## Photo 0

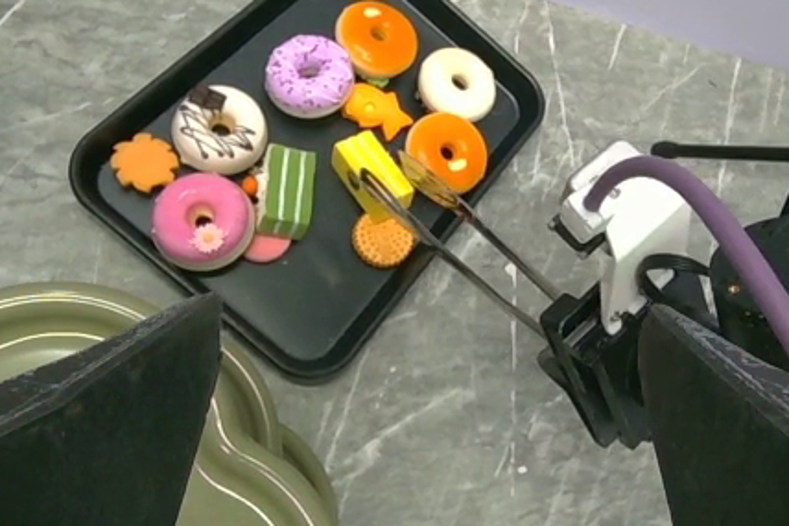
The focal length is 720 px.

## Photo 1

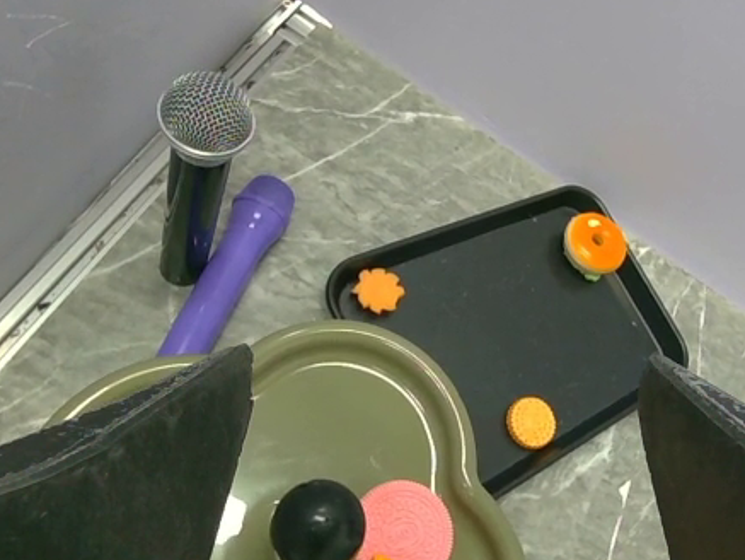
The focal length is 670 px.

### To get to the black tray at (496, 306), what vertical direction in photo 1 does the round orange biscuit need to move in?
Up.

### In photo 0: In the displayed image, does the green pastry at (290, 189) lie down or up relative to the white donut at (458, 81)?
Down.

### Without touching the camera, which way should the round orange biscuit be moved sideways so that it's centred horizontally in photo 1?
Left.

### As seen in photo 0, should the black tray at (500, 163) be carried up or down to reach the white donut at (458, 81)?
Up.

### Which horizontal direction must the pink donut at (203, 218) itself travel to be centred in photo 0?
Right.

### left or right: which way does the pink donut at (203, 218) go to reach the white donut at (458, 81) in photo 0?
Right.

